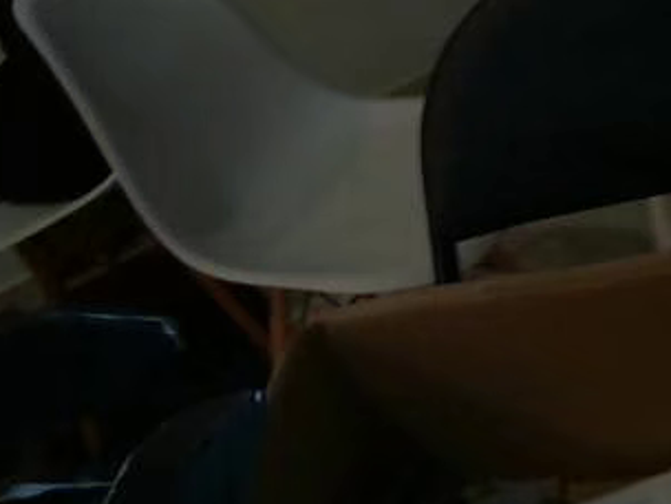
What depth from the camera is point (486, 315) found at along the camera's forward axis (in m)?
0.515

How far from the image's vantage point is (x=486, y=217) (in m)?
0.604

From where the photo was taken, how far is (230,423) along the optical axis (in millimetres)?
95

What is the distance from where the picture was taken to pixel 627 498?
51.7 cm

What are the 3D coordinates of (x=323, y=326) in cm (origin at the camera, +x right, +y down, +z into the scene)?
(-0.7, 4.5, 55.3)

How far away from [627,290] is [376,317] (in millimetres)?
149

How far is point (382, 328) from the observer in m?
0.541

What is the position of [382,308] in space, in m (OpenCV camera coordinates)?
(0.028, 0.033, 0.538)

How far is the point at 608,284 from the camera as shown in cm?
48.5

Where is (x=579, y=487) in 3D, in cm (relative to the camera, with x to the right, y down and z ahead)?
(15.4, 14.9, 55.3)

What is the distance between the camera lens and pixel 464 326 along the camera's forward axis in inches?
20.63

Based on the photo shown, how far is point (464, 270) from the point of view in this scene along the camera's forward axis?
635 mm

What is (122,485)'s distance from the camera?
3.33 inches
